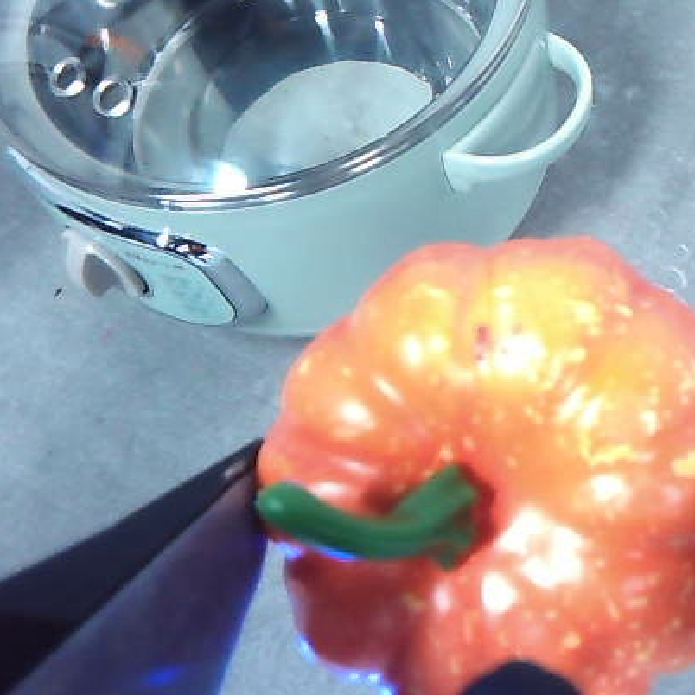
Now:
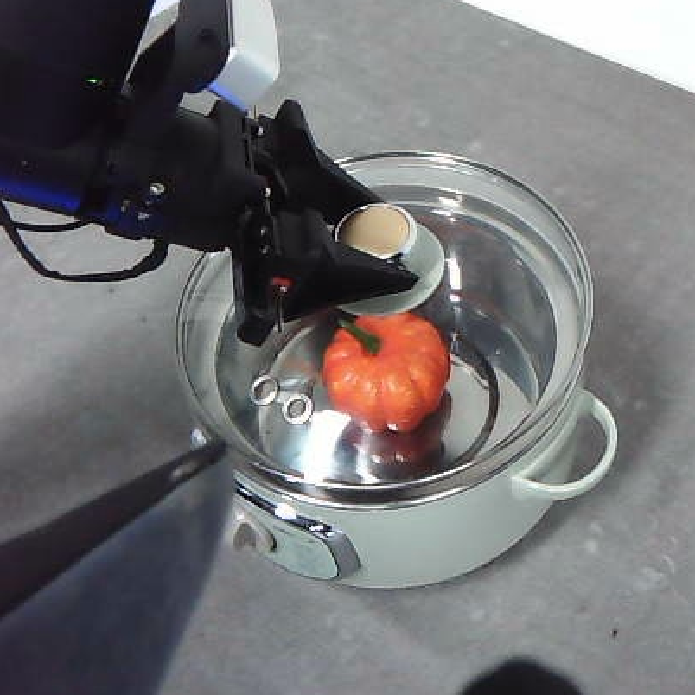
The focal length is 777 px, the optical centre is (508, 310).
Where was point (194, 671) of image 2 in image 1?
[96, 461]
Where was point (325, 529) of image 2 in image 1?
[198, 250]
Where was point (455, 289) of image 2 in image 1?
out of view
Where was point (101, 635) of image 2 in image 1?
on the gripper
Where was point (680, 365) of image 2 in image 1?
[682, 37]
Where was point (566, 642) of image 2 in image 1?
hidden
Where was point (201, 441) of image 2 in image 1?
[9, 161]
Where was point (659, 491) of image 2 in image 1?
[662, 192]
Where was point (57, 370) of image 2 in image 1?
out of view
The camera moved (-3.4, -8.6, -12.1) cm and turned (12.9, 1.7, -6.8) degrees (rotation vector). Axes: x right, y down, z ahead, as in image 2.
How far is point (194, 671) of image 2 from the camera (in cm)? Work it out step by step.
Match in image 1: (96, 461)
Lens distortion: small
Without the rotation = (96, 461) rotated by (-12.9, -1.7, 6.8) degrees = (10, 601)
Disparity in x = 10 - 194 = -184 px
Pixels from centre = 10 - 508 = -498 px
Depth = (focal length * move right - pixels from centre * move ahead) / disparity = (777 * (-3.4) - (-498) * (-12.1)) / (-184) = (-2641.8 - 6025.8) / (-184) = -8667.6 / (-184) = 47.1 cm
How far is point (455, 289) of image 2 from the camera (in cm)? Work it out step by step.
Match in image 1: out of view, so can't triangulate
Estimated depth ≈ 55.6 cm
